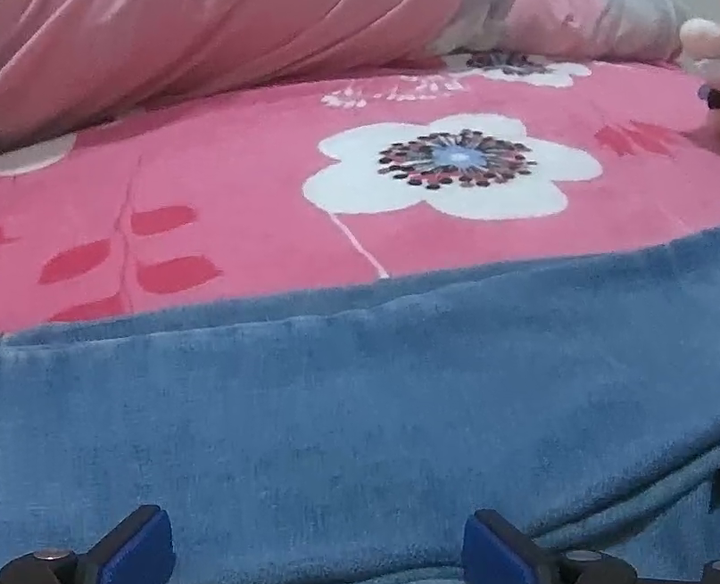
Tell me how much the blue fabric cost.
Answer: Can't tell from a photo.
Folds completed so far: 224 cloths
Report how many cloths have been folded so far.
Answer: 224 cloths
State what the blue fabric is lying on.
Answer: The blue fabric is lying on the pink floral fabric.
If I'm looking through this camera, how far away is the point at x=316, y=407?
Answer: 21.1 cm
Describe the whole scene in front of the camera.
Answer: A soft blue fabric lies across the foreground, over pink fabric printed with large white flowers and red leaves. More pale pink fabric is bunched up along the back. Two dark gripper fingers with blue pads show at the bottom edge.
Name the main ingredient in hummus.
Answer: Chickpeas
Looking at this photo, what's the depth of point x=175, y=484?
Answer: 17.7 cm
